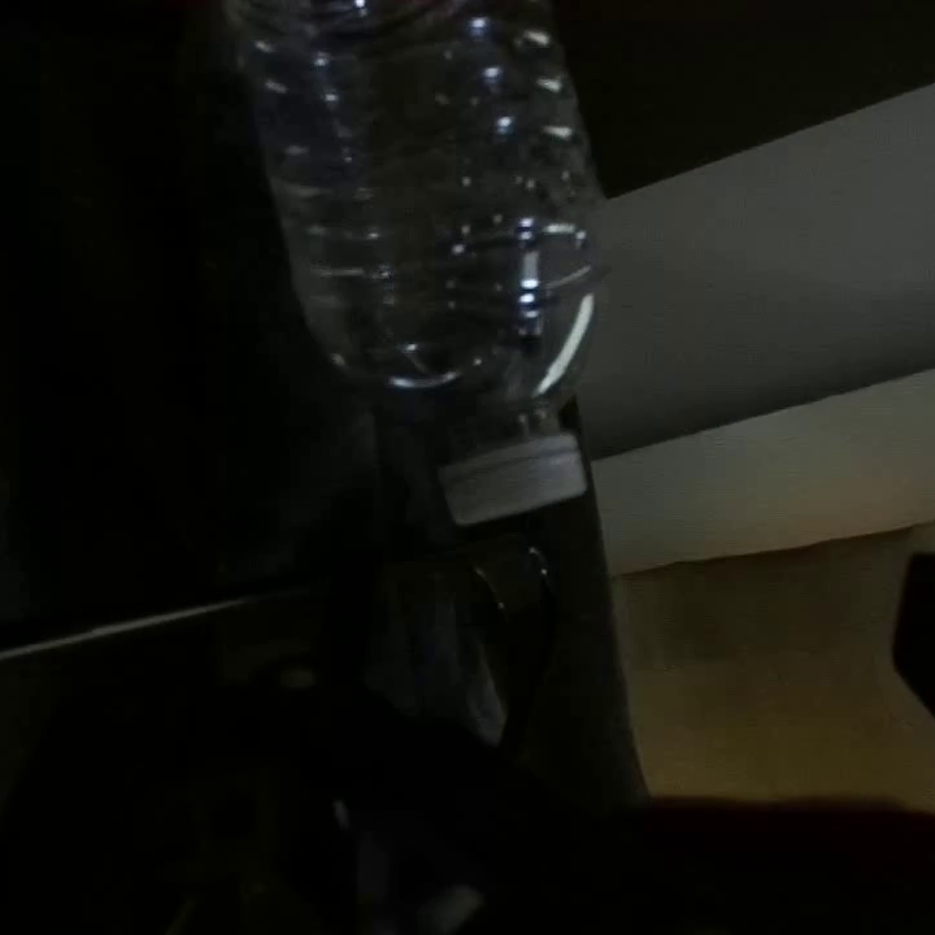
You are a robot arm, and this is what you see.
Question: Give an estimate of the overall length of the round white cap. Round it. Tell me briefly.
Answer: Approximately 3cm.

